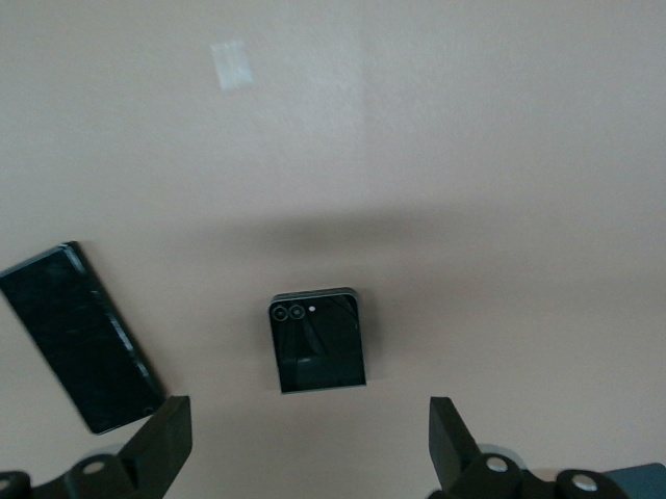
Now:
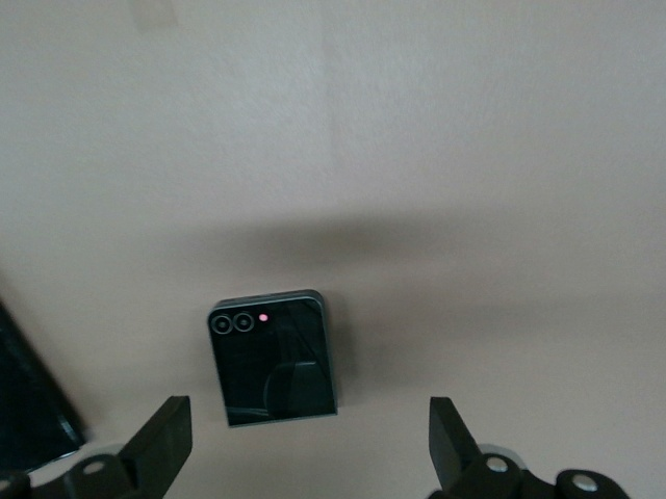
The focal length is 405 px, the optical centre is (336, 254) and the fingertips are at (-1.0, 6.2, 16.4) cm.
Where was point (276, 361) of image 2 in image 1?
[320, 342]
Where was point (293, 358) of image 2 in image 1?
[334, 340]
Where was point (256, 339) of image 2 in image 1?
[305, 325]
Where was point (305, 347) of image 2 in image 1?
[343, 332]
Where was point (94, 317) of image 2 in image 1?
[176, 304]
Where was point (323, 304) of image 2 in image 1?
[358, 298]
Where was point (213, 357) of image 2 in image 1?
[272, 337]
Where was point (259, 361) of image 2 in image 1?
[307, 342]
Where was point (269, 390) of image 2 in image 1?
[313, 365]
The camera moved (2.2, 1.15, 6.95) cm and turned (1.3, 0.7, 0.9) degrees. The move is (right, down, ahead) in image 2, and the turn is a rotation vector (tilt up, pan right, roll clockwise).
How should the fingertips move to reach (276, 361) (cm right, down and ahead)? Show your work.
Match in image 1: (320, 342)
Lens distortion: small
With the camera's turn undone = (320, 342) rotated by (-1.3, -0.7, -0.9) degrees = (316, 352)
Shift in x = 316 − 276 = 40 px
Pixels from centre = 316 − 336 = -20 px
Depth = (focal length × move right − pixels from centre × move ahead) / shift = (405 × 2.2 − (-20) × 6.95) / 40 = (891 − (-139)) / 40 = 1030 / 40 = 25.8 cm
Right of the camera = (x − centre x) × depth / focal length = (276 − 336) × 25.8 / 405 = -3.8 cm
Down from the camera = (y − centre y) × depth / focal length = (361 − 254) × 25.8 / 405 = 6.8 cm
From the fingertips = (right, down, depth) − fingertips = (-3.8, 6.8, 25.8) − (-1.0, 6.2, 16.4) = (-2.8, 0.6, 9.4) cm
Between the fingers? no
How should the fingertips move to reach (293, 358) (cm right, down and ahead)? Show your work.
Match in image 1: (334, 340)
Lens distortion: small
With the camera's turn undone = (334, 340) rotated by (-1.3, -0.7, -0.9) degrees = (330, 350)
Shift in x = 330 − 293 = 37 px
Pixels from centre = 330 − 336 = -6 px
Depth = (focal length × move right − pixels from centre × move ahead) / shift = (405 × 2.2 − (-6) × 6.95) / 37 = (891 − (-41.7)) / 37 = 932.7 / 37 = 25.2 cm
Right of the camera = (x − centre x) × depth / focal length = (293 − 336) × 25.2 / 405 = -2.7 cm
Down from the camera = (y − centre y) × depth / focal length = (358 − 254) × 25.2 / 405 = 6.5 cm
From the fingertips = (right, down, depth) − fingertips = (-2.7, 6.5, 25.2) − (-1.0, 6.2, 16.4) = (-1.7, 0.3, 8.8) cm
Between the fingers? no
